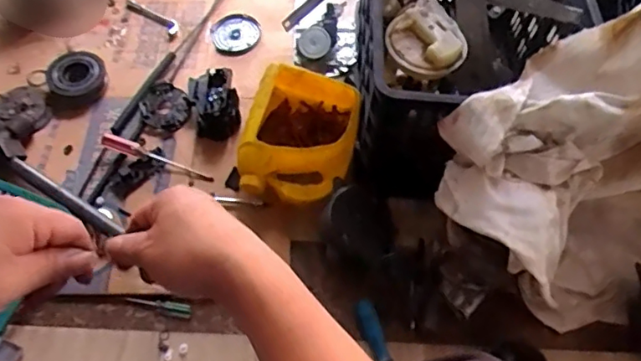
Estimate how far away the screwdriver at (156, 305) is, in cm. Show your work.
Edges: (124, 300), (192, 312)
Actual span parallel to the image plane ≈ 10.0 cm
Span in pixels = √((192 - 124)² + (312 - 300)²) = 69 px
Focal length ≈ 570 px
Distance = focal length × actual span / span in pixels = 570 × 10.0 / 69 = 82.6 cm
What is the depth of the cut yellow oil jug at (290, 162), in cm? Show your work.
Edges: (319, 73), (280, 201)
Actual span parallel to the image plane ≈ 22.3 cm
Span in pixels = √((319 - 280)² + (201 - 73)²) = 134 px
Distance = focal length × actual span / span in pixels = 570 × 22.3 / 134 = 94.9 cm
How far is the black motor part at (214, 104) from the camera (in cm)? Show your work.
Edges: (214, 68), (214, 141)
Actual span parallel to the image plane ≈ 13.0 cm
Span in pixels = 141 - 68 = 73 px
Distance = focal length × actual span / span in pixels = 570 × 13.0 / 73 = 101.5 cm
